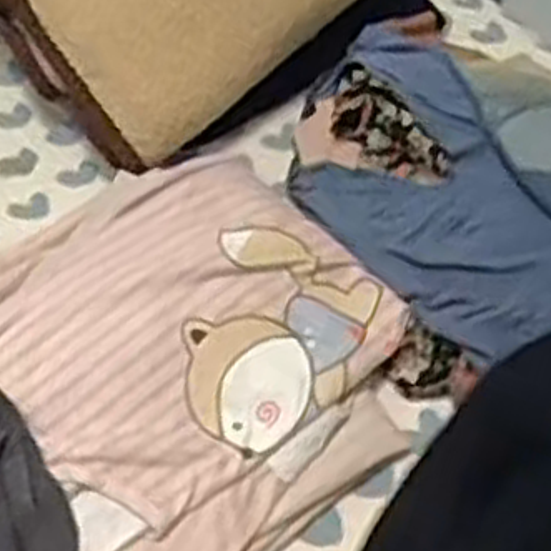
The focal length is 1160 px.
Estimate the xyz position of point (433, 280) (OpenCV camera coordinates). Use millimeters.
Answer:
(109, 3, 796)

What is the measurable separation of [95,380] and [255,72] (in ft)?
0.875

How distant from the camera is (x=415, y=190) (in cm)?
81.7

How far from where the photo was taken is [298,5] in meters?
0.872

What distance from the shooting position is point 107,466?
733mm

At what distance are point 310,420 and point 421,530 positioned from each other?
282 millimetres

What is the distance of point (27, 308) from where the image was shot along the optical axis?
2.590 ft

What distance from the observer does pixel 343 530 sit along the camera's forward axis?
2.465ft

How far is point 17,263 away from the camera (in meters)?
0.815

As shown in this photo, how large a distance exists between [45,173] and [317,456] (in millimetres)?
326

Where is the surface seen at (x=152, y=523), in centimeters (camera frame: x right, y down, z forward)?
(-7.4, 14.8, 72.0)

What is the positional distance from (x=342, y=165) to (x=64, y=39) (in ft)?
0.770

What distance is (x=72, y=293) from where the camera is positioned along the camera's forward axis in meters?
0.795

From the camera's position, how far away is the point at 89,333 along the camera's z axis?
2.561ft

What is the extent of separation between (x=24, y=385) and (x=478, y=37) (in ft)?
1.587

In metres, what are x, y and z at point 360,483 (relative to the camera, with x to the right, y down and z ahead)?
(0.055, 0.133, 0.765)

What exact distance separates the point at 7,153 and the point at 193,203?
0.193m

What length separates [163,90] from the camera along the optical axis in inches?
34.12
